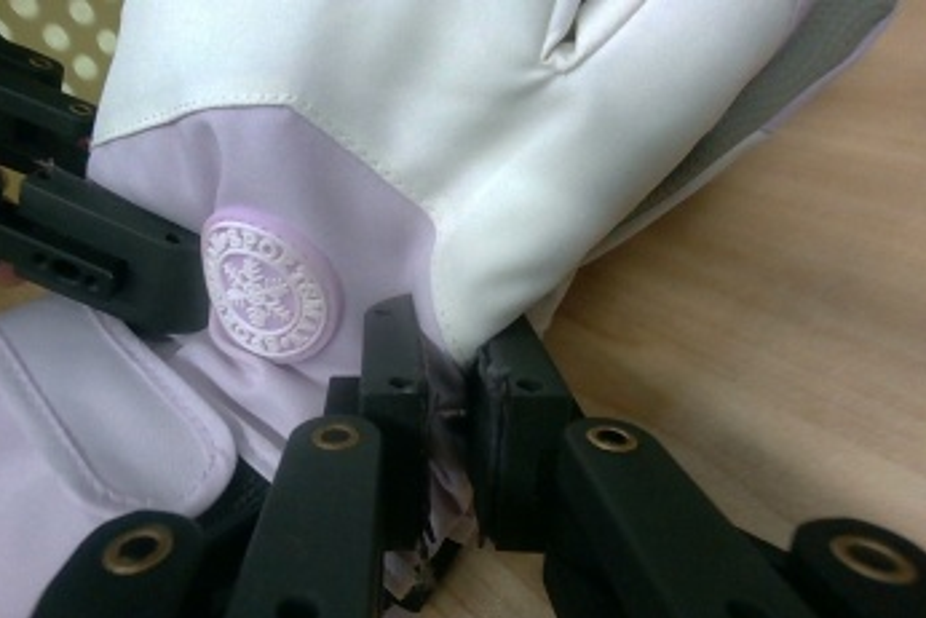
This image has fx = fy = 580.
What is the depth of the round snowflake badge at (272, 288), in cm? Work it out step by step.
Actual size: about 2.5 cm
Opposite edges: (253, 212), (290, 359)
Size in pixels = sqrt((290 - 253)^2 + (359 - 212)^2) = 152 px
Distance = focal length * actual size / size in pixels = 580 * 2.5 / 152 = 9.5 cm
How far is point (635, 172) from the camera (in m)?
0.08
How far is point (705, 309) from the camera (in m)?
0.13
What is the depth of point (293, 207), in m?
0.09
